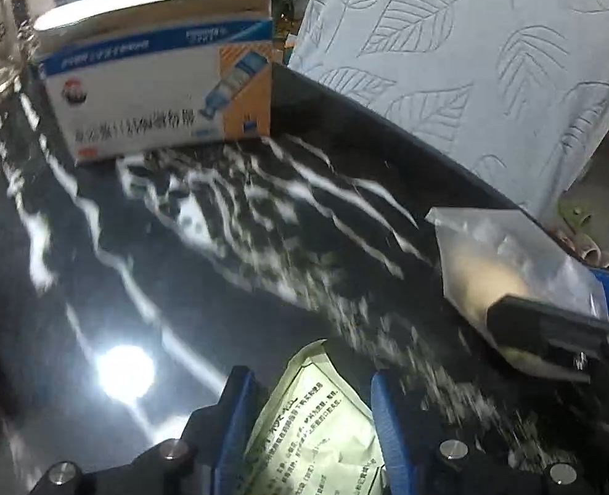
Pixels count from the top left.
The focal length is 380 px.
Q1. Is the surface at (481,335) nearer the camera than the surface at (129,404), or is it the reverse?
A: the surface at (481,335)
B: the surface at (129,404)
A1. B

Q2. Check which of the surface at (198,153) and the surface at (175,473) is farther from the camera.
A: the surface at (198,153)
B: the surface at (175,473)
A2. A

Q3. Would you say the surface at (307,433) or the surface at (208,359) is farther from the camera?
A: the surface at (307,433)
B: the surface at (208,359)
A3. B

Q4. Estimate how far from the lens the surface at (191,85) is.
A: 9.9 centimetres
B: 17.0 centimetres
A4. B

